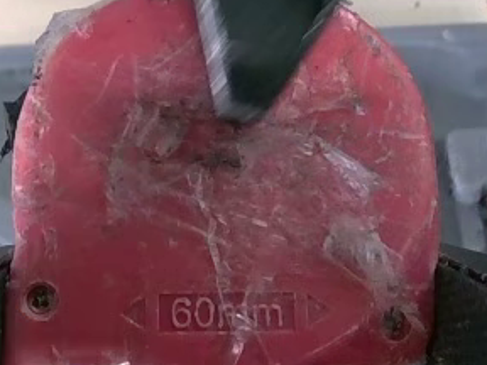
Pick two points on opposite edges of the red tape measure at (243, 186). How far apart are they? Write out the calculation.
True size ~ 5.8 cm
Edge pixels: (12, 186), (437, 186)
Apparent size = 437 - 12 = 425 px
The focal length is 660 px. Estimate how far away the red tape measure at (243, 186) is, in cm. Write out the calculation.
Distance = focal length * true size / apparent size = 660 * 5.8 / 425 = 9.0 cm
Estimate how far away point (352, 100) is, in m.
0.091
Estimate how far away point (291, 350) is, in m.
0.086
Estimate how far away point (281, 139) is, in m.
0.090
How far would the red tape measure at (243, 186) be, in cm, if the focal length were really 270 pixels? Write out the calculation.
Distance = focal length * true size / apparent size = 270 * 5.8 / 425 = 3.7 cm
